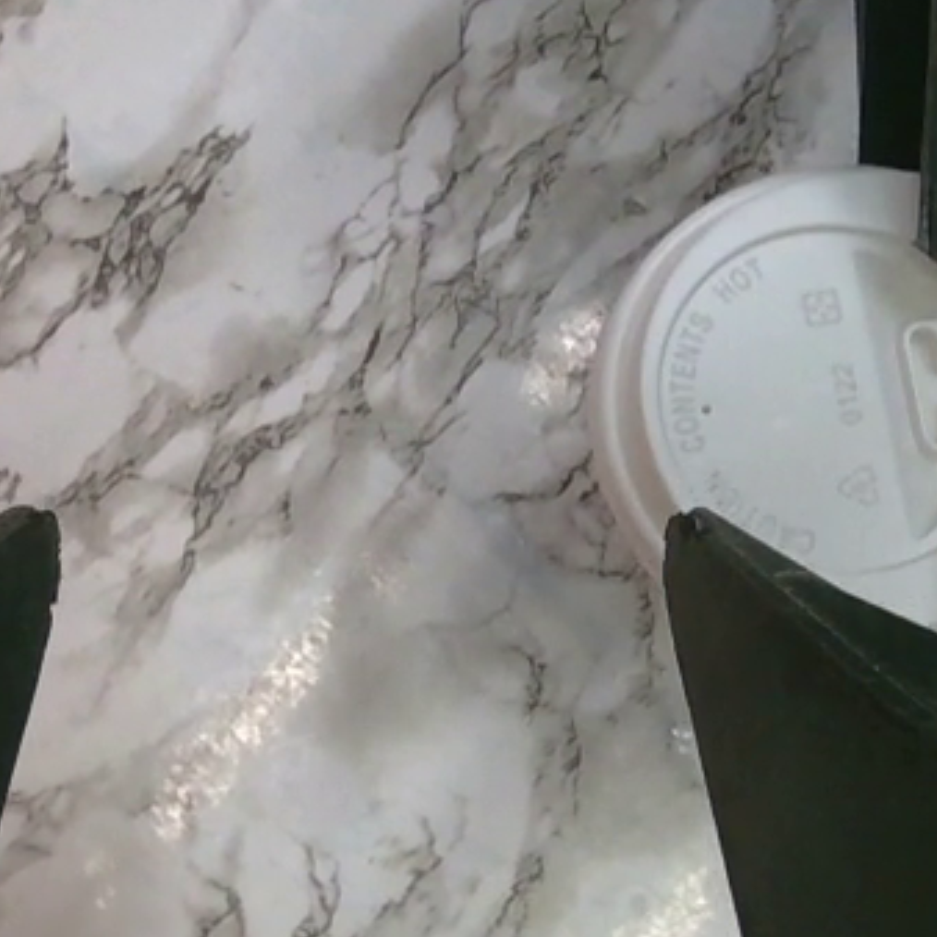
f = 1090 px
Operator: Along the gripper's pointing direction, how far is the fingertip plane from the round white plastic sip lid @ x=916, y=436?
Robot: About 0.028 m
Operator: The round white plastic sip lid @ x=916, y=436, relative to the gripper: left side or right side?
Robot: Right
